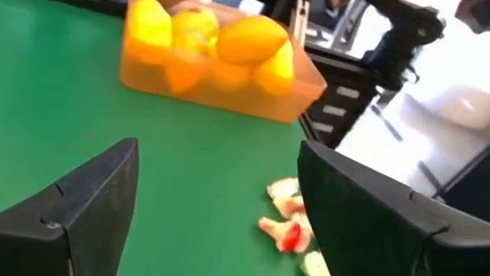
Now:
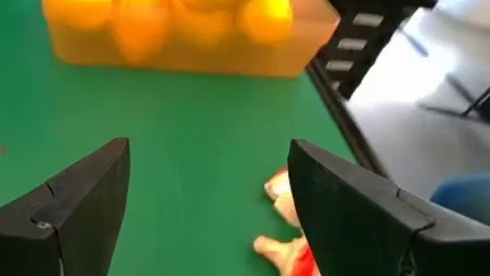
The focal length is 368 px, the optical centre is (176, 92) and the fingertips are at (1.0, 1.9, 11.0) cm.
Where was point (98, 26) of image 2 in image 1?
[157, 63]
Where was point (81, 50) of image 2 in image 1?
[141, 79]
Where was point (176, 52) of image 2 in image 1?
[206, 91]
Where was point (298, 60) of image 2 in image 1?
[294, 110]
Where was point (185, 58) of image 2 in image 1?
[212, 96]
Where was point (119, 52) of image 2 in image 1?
[167, 84]
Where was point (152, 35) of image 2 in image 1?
[193, 75]
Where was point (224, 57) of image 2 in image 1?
[240, 99]
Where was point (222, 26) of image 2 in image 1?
[242, 76]
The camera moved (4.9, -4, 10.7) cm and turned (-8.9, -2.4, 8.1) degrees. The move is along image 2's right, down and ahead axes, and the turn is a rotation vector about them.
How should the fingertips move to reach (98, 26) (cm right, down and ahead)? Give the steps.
In image 1: (157, 63)
Lens distortion: small
With the camera's turn undone = (157, 63) rotated by (8.9, 2.4, -8.1) degrees = (164, 7)
Disparity in x = 164 − 98 = 66 px
Pixels from centre = 164 − 176 = -12 px
Depth = (focal length × move right − pixels from centre × move ahead) / disparity = (368 × 4.9 − (-12) × 10.7) / 66 = (1803.2 − (-128.4)) / 66 = 1931.6 / 66 = 29.3 cm
Right of the camera = (x − centre x) × depth / focal length = (98 − 176) × 29.3 / 368 = -6.2 cm
Down from the camera = (y − centre y) × depth / focal length = (26 − 92) × 29.3 / 368 = -5.3 cm
Offset = (right, down, depth) − fingertips = (-6.2, -5.3, 29.3) − (1.0, 1.9, 11.0) = (-7.2, -7.2, 18.3) cm
Would the fingertips close on that exact spot? no
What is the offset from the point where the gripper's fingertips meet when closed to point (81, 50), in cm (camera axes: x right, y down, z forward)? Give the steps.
In image 1: (141, 79)
Lens distortion: small
With the camera's turn undone = (141, 79) rotated by (8.9, 2.4, -8.1) degrees = (150, 25)
Disparity in x = 150 − 81 = 69 px
Pixels from centre = 150 − 176 = -26 px
Depth = (focal length × move right − pixels from centre × move ahead) / disparity = (368 × 4.9 − (-26) × 10.7) / 69 = (1803.2 − (-278.2)) / 69 = 2081.4 / 69 = 30.2 cm
Right of the camera = (x − centre x) × depth / focal length = (81 − 176) × 30.2 / 368 = -7.8 cm
Down from the camera = (y − centre y) × depth / focal length = (50 − 92) × 30.2 / 368 = -3.4 cm
Offset = (right, down, depth) − fingertips = (-7.8, -3.4, 30.2) − (1.0, 1.9, 11.0) = (-8.8, -5.3, 19.2) cm
Would the fingertips close on that exact spot? no
